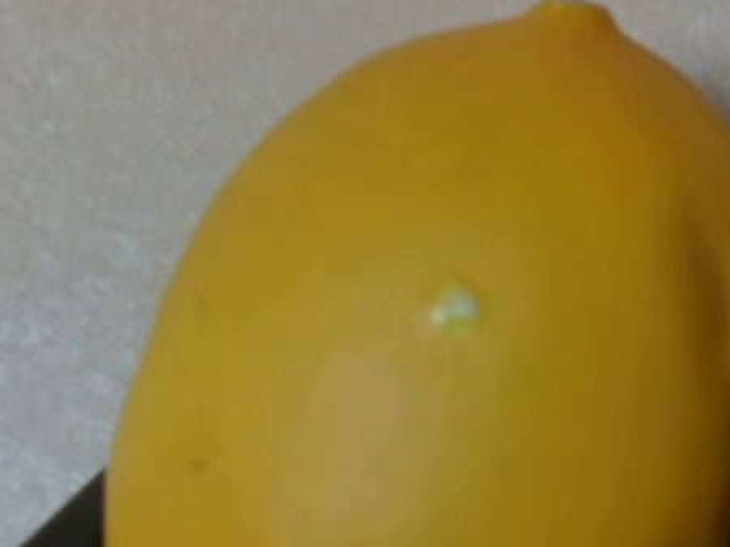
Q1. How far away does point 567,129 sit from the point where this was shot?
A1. Roughly 3.2 inches from the viewpoint.

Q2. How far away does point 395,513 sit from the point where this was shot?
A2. Roughly 2.9 inches from the viewpoint.

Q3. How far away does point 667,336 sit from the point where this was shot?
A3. Roughly 3.1 inches from the viewpoint.

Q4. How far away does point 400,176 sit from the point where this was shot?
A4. Roughly 3.1 inches from the viewpoint.

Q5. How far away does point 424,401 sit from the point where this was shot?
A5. Roughly 2.9 inches from the viewpoint.

